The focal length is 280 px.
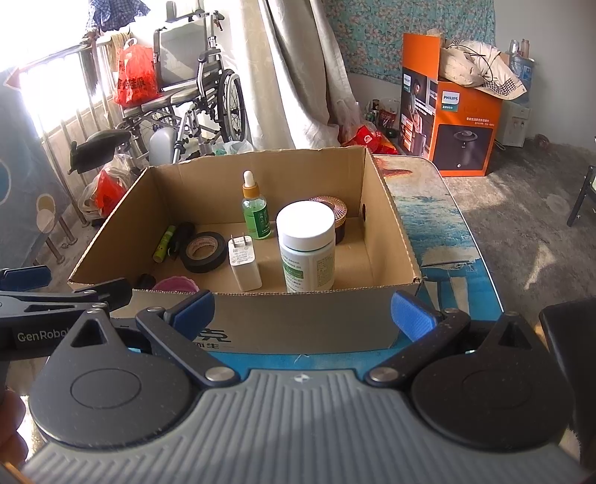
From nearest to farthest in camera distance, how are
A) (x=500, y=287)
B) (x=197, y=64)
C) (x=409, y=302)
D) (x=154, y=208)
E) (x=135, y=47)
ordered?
1. (x=409, y=302)
2. (x=154, y=208)
3. (x=500, y=287)
4. (x=135, y=47)
5. (x=197, y=64)

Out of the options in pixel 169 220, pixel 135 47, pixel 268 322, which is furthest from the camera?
pixel 135 47

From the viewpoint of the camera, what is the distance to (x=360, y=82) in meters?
1.73

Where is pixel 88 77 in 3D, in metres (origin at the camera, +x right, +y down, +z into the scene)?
(-1.400, -0.991, 1.206)

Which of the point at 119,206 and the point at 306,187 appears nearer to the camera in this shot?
the point at 119,206

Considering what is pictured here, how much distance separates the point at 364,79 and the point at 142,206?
1.82 meters

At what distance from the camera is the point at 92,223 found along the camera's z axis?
1.32 metres

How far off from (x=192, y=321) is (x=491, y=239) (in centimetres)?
125.7

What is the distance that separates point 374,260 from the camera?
33.7 centimetres

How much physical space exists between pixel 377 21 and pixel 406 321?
1991 millimetres

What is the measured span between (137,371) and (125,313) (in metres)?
0.20

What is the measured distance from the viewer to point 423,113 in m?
1.27

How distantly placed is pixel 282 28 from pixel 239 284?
1.14 m

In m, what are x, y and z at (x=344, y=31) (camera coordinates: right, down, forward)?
(0.274, -1.312, 1.504)

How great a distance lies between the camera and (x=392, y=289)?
0.19 m

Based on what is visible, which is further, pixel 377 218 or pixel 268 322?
pixel 377 218

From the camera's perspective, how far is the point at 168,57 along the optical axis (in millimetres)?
1396

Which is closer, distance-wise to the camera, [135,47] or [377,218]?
[377,218]

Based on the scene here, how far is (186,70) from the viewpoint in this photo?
4.726 feet

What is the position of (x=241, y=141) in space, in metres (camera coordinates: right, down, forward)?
(-0.348, -0.504, 1.517)

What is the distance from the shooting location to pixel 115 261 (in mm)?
286

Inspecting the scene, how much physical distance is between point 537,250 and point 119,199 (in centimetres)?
202.0

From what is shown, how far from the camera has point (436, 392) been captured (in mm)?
47
